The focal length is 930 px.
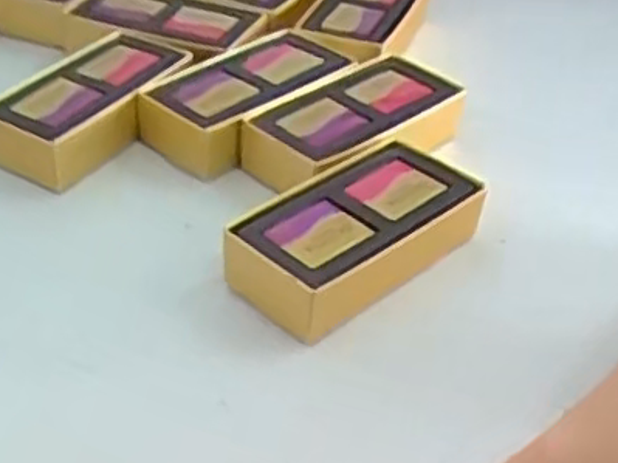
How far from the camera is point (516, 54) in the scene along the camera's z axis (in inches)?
35.31

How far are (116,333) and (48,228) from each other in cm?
8.1

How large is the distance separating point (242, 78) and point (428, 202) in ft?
0.45

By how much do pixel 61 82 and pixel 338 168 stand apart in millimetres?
160

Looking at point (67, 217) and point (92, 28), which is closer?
point (67, 217)

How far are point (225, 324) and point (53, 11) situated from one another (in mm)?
264

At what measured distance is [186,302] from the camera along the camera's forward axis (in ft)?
1.35

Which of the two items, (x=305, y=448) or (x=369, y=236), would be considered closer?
(x=305, y=448)

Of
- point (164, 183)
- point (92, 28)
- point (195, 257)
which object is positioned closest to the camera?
point (195, 257)

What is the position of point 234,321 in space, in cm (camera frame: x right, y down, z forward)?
(-3.3, 3.9, 40.8)

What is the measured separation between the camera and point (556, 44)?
2.901 ft

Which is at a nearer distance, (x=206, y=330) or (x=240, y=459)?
(x=240, y=459)

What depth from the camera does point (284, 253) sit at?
15.51 inches

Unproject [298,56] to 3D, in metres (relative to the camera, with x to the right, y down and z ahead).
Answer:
(-0.006, -0.100, 0.535)

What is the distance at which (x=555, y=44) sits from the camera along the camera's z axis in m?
0.88

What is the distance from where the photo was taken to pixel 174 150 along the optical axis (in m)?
0.50

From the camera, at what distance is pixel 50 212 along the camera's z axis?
0.45 metres

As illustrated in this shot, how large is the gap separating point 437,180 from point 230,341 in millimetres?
127

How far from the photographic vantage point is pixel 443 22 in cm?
89.2

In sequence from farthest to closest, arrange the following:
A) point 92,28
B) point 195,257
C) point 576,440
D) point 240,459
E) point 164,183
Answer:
1. point 92,28
2. point 164,183
3. point 195,257
4. point 240,459
5. point 576,440

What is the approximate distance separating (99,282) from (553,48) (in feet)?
1.99

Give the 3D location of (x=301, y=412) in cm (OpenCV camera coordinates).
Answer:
(-0.3, 7.1, 36.5)

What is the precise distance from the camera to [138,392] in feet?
1.20
